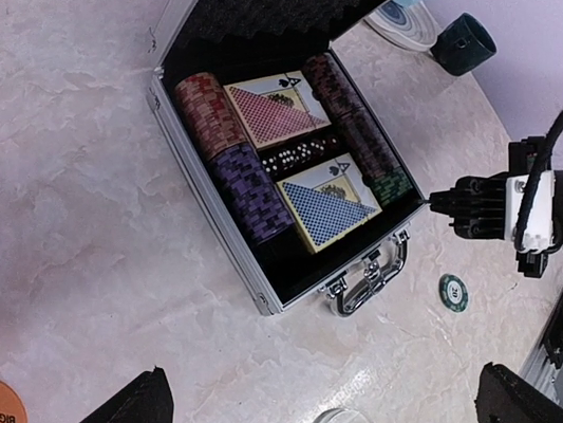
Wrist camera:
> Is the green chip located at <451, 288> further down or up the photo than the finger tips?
up
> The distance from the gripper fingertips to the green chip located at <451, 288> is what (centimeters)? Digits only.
33.7
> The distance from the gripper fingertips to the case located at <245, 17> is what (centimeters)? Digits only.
27.9
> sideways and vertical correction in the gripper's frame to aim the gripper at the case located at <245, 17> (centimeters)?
left 5.9, then up 10.7
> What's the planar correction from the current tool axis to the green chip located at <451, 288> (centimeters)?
right 15.0, then down 16.6
